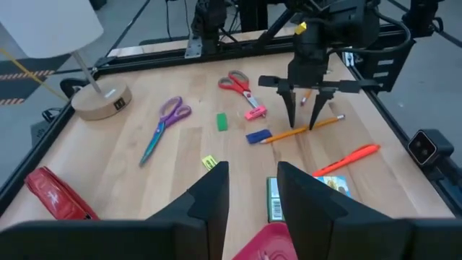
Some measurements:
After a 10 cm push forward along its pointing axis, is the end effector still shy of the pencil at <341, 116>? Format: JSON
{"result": true}
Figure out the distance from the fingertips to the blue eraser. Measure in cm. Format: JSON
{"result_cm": 35.5}
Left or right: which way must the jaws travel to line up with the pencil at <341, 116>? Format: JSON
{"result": "right"}
